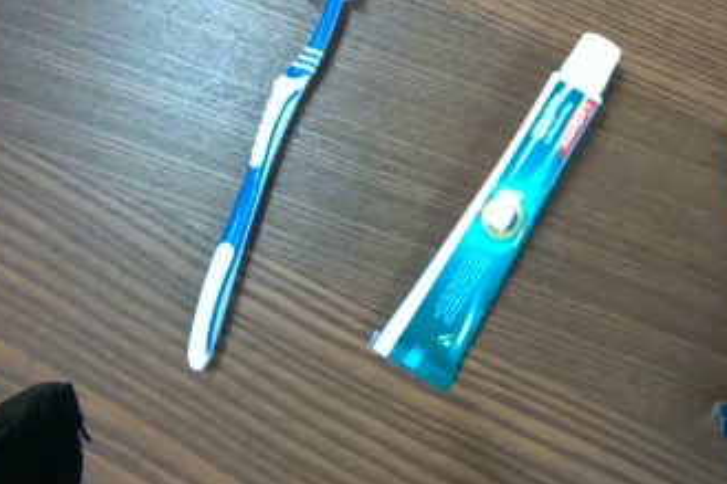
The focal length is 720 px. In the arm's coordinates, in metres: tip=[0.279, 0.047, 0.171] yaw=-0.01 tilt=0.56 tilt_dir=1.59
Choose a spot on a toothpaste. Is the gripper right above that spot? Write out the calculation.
Toothpaste: pixel (425, 337)
Going straight down, the gripper lands at: (435, 304)
Error right in the picture ~ -0.004 m
Error up in the picture ~ -0.012 m
Picture right, in the arm's axes = (cos(yaw), sin(yaw)) = (cos(-0.01), sin(-0.01)) = (1.000, -0.010)
Picture up, in the arm's axes = (-sin(yaw), cos(yaw)) = (0.010, 1.000)
Move = error right * picture right + error up * picture up = -0.004 * (1.000, -0.010) + (-0.012) * (0.010, 1.000) = (-0.004, -0.012) m
Target = tip + move = (0.279, 0.047) + (-0.004, -0.012) = (0.275, 0.035) m
Distance to move = sqrt((-0.004)**2 + (-0.012)**2) = 0.013 m
Lined up (within 0.02 m)? 0.013 < 0.02, so yes
